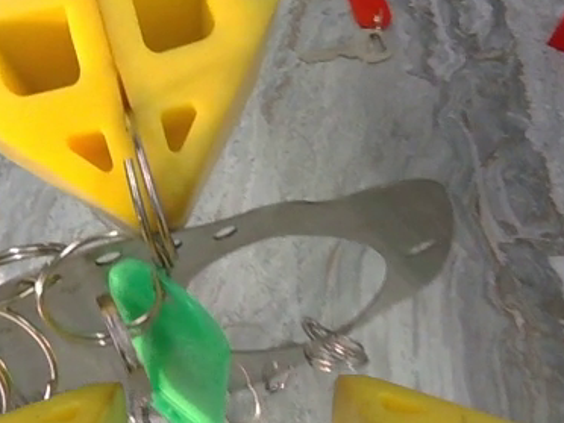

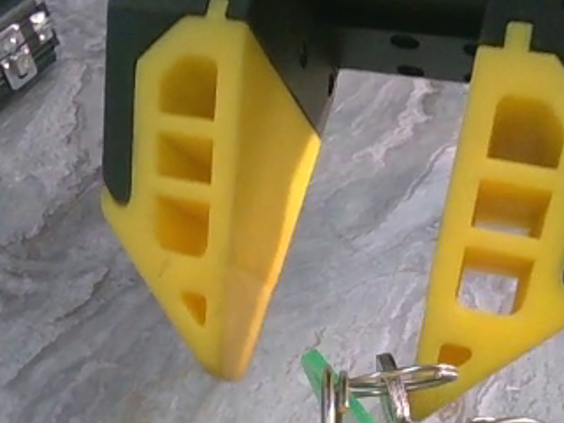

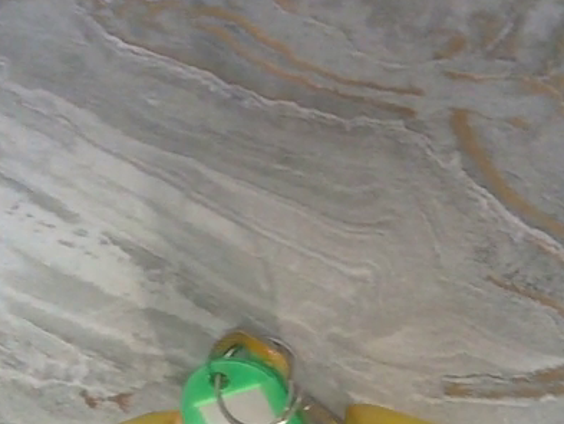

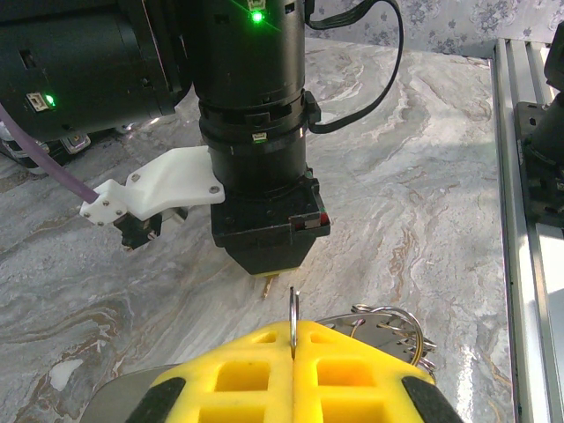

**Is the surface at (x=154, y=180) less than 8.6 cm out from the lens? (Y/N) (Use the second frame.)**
N

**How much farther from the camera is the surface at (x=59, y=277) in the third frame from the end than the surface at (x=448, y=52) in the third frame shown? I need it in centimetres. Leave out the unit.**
28.2

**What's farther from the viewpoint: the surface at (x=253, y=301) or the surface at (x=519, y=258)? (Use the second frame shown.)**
surface at (x=253, y=301)

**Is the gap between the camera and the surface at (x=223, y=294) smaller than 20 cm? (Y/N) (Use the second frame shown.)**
Y

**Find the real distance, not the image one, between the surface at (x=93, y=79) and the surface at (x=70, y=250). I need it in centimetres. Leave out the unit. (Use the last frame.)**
23.0

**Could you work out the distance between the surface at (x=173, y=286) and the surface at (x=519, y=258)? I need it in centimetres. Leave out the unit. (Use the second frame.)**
5.8

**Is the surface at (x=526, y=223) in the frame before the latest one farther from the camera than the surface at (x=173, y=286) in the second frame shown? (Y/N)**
N

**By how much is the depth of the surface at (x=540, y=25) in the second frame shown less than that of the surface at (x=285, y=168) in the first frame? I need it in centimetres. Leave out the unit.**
20.4

